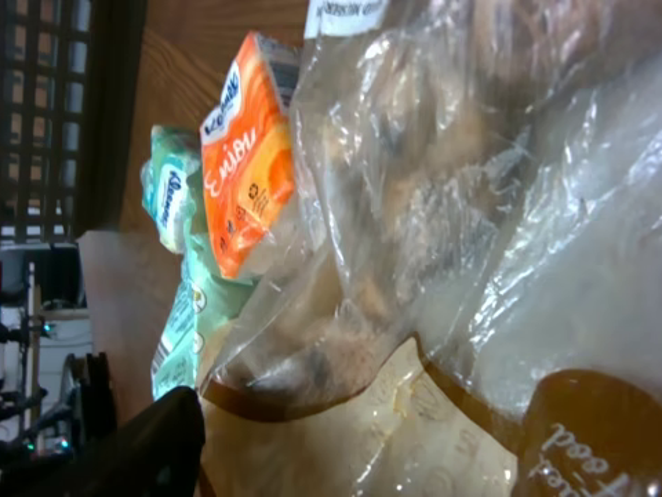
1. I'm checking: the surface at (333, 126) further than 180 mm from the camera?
No.
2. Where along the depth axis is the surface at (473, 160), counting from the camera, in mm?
Looks like 100 mm.
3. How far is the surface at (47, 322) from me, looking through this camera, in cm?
Close to 233.0 cm.
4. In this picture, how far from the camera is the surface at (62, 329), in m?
Looks like 2.372 m.
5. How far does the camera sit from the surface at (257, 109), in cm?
13.9 cm or so.
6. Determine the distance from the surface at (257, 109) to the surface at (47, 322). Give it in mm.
They're about 2650 mm apart.
